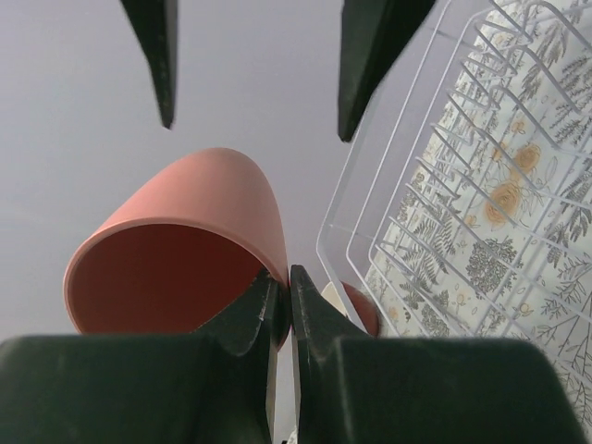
| viewer distance to point 495,311 (centimeters) | 30.5 |
| camera range to point 312,51 (centimeters) | 46.3 |
| distance between point 312,51 and point 198,99 (centimeters) | 15.9 |
| real distance point 230,29 to point 424,330 (centimeters) | 41.7 |
| point 424,330 depth (from camera) (centimeters) | 38.0 |
| point 79,242 z distance from camera (centimeters) | 52.6 |
| depth to point 230,29 (centimeters) | 44.3 |
